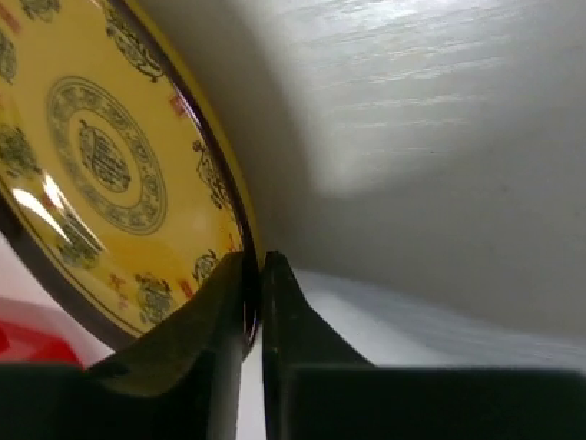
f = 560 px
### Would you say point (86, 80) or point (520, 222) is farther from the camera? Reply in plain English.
For point (86, 80) versus point (520, 222), the deeper object is point (86, 80).

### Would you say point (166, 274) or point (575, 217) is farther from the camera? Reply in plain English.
For point (166, 274) versus point (575, 217), the deeper object is point (166, 274).

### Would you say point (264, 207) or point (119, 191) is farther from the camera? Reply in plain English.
For point (264, 207) versus point (119, 191), the deeper object is point (119, 191).

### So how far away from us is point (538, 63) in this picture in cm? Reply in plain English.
The camera sees point (538, 63) at a depth of 8.8 cm.

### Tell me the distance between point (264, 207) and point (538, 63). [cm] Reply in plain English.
The 3D distance between point (264, 207) and point (538, 63) comes to 7.5 cm.

